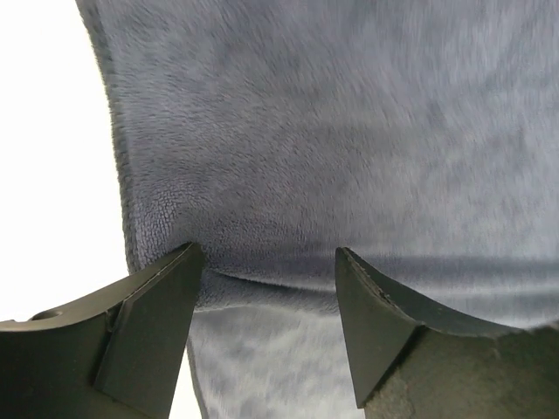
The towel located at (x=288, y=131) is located 5.3 centimetres from the end effector's fingertips.
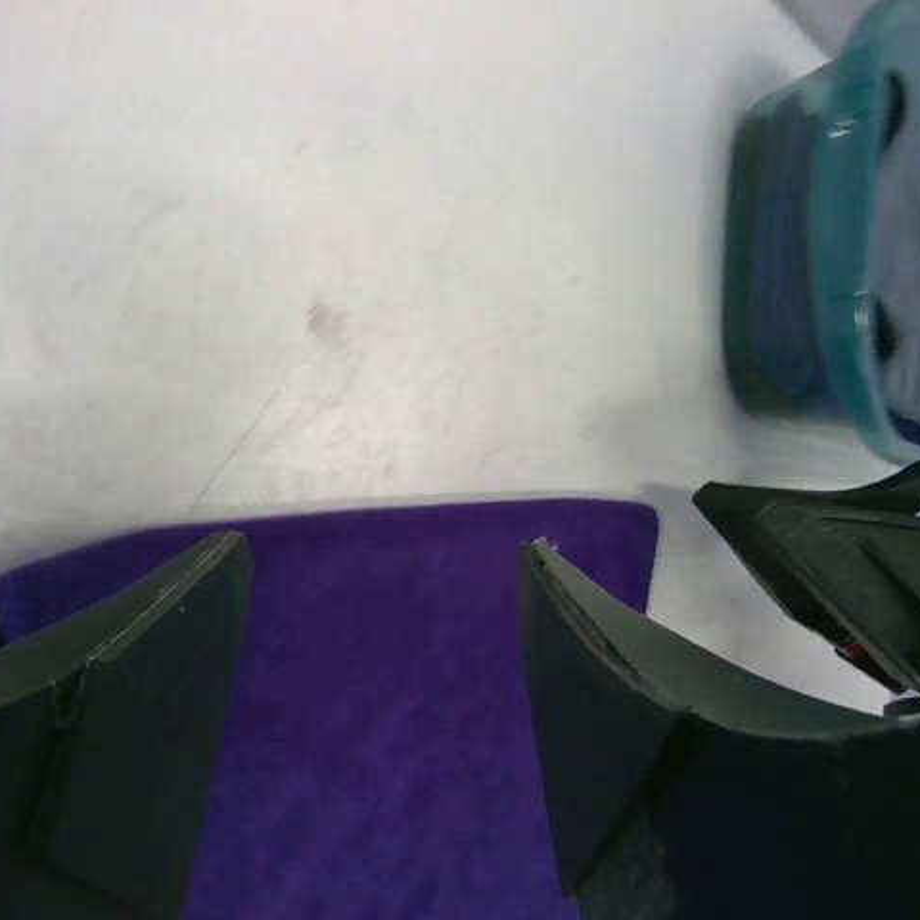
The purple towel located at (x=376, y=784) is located 14.9 centimetres from the end effector's fingertips.
